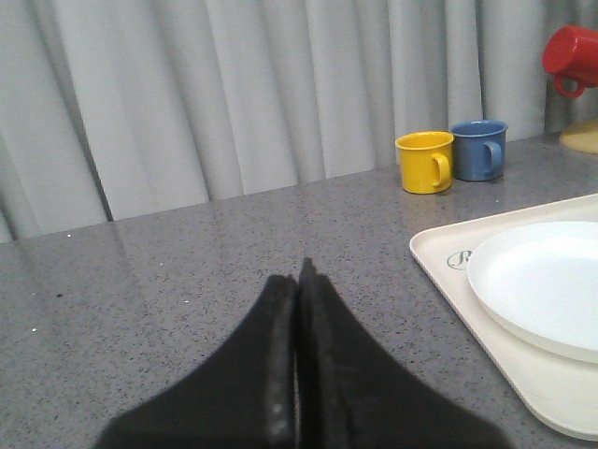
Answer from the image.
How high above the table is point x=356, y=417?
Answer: 20.2cm.
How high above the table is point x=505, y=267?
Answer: 0.0cm.
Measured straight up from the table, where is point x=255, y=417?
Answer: 20.5cm.
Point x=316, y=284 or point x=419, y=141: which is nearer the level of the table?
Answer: Point x=419, y=141.
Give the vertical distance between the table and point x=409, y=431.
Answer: 20.2cm.
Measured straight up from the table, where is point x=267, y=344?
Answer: 19.9cm.
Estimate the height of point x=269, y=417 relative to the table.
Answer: 20.4cm.
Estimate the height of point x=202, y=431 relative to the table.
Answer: 20.7cm.
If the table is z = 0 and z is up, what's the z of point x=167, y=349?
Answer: 0.0cm.
